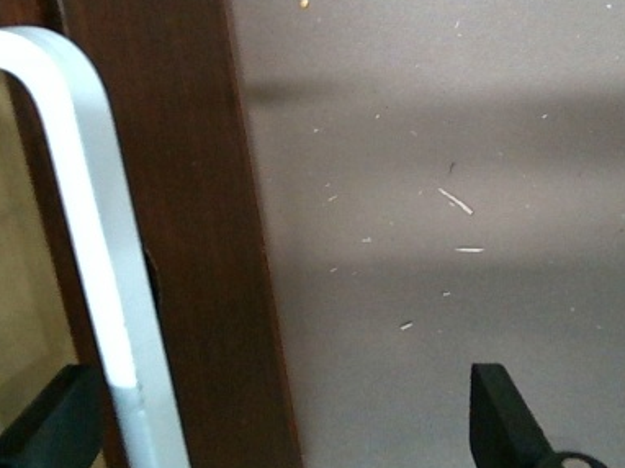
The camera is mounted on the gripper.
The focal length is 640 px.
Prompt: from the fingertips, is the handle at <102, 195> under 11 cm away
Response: Yes.

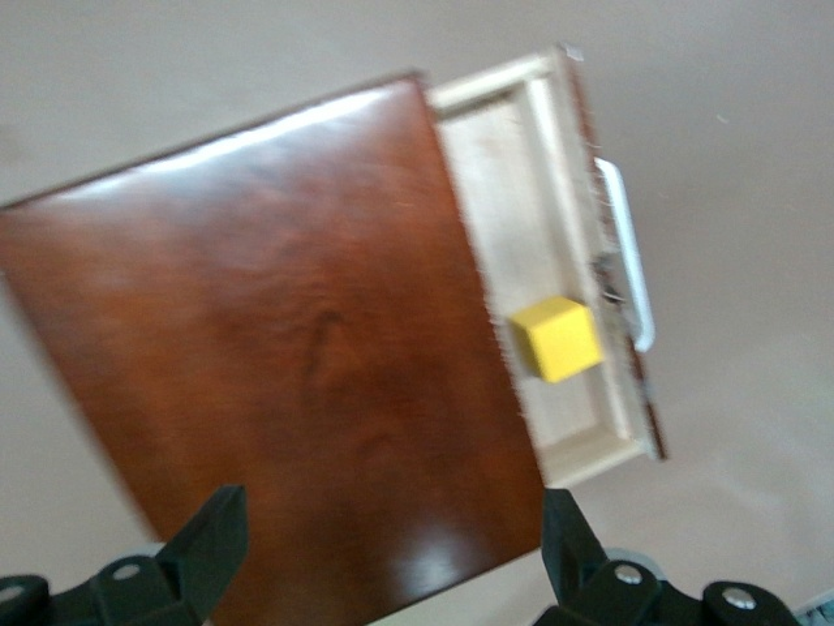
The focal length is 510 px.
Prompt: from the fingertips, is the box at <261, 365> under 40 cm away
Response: Yes.

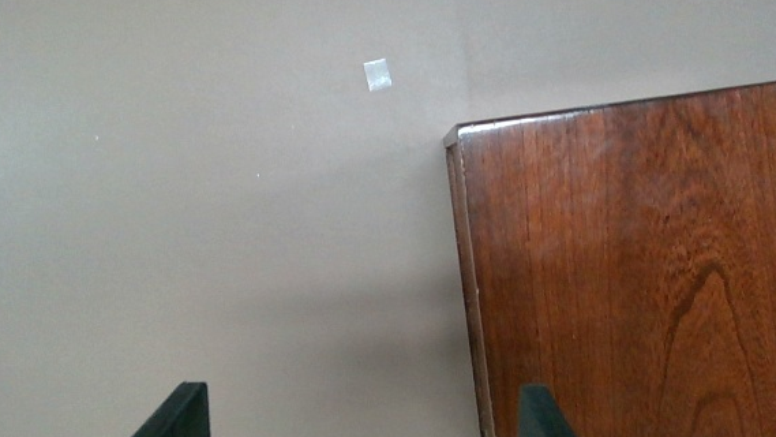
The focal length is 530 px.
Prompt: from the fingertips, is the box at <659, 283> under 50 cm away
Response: Yes.

